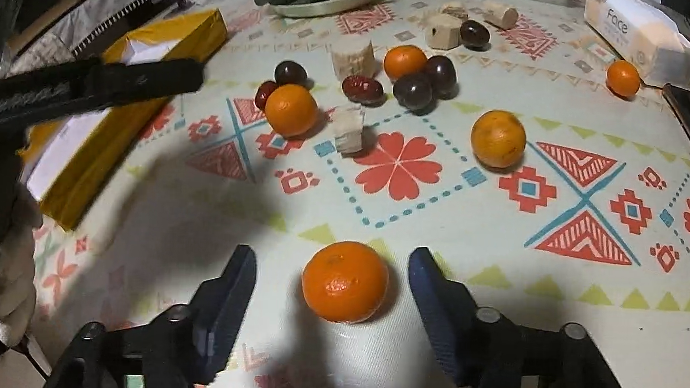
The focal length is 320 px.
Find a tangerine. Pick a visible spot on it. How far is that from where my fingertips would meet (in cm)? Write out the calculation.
Where the fingertips would meet: pixel (333, 257), depth ≈ 12.9 cm
Tangerine: pixel (345, 288), depth ≈ 11.4 cm
Forward = object depth - fingertip depth = 11.4 - 12.9 = -1.5 cm
Right of the fingertips ≈ 0.5 cm
Down from the fingertips ≈ 0.8 cm
Distance = √(forward² + right² + down²) = √((-1.5)² + 0.5² + 0.8²) = 1.8 cm
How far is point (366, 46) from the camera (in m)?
0.226
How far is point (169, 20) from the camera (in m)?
0.382
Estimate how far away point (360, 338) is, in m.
0.128
